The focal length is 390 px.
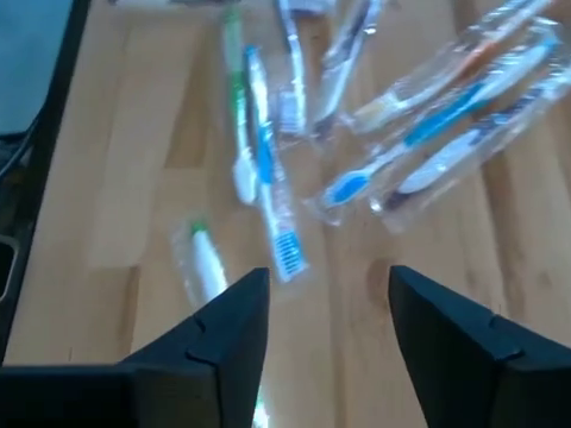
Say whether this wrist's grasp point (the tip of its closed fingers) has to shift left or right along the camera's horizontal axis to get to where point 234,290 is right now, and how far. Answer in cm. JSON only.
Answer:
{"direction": "left", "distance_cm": 2.6}

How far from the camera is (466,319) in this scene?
2.79 inches

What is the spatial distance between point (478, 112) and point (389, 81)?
63 millimetres

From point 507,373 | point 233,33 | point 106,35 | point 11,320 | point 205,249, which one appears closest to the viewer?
point 507,373

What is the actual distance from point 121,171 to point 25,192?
8.2 cm

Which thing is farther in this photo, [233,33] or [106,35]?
[106,35]

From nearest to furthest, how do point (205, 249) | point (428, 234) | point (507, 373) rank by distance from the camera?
point (507, 373)
point (428, 234)
point (205, 249)

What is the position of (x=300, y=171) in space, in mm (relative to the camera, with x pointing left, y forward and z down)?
(-10, 254, -28)

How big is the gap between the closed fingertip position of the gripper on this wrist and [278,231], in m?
0.128

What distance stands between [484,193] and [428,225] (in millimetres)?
38

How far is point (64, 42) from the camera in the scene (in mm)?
358

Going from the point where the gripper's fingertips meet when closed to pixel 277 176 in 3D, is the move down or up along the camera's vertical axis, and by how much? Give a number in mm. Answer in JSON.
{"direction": "up", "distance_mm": 43}

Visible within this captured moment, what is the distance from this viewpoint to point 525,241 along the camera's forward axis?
20.7cm

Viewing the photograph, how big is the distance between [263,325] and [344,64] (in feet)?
0.744

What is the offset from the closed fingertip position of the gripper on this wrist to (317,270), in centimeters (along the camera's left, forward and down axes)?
(-0.4, 12.1, 1.5)

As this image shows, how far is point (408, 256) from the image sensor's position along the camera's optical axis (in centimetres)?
22.0

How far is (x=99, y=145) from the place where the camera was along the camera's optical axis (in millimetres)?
304

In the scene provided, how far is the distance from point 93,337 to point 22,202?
0.419ft

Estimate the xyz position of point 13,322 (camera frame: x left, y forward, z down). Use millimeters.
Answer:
(185, 267, 74)

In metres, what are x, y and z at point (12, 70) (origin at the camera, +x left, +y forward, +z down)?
(0.252, 0.362, -0.132)

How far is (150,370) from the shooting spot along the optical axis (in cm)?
3.8

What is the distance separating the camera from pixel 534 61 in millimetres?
239

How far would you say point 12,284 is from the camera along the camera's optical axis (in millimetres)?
270

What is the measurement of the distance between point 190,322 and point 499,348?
0.173 ft

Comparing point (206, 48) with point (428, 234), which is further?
point (206, 48)

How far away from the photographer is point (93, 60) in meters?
0.341
